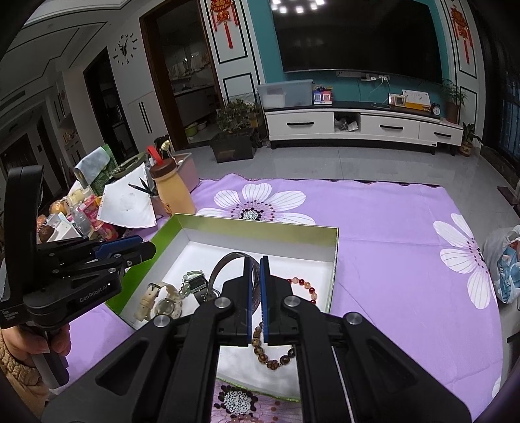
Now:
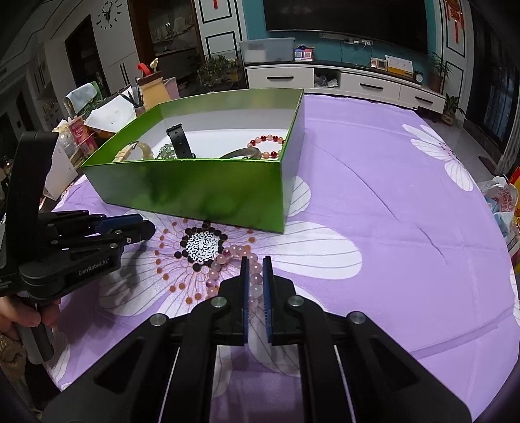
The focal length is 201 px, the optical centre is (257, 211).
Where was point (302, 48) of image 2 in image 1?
[321, 90]
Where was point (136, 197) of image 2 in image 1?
hidden
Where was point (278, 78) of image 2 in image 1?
[298, 124]
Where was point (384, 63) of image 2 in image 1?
[402, 99]
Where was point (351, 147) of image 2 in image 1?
[378, 284]
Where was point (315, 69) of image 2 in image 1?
[335, 113]
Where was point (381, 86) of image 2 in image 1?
[400, 126]
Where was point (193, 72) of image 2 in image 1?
[213, 111]
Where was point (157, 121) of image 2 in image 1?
[176, 232]
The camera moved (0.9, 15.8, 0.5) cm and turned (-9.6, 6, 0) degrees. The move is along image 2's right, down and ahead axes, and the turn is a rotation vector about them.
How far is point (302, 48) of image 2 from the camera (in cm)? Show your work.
In image 1: (321, 90)
Lens distortion: too large to triangulate
Estimated depth ~ 132.8 cm
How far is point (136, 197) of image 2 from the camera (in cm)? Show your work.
In image 1: hidden, so can't triangulate
Estimated depth ~ 19.9 cm
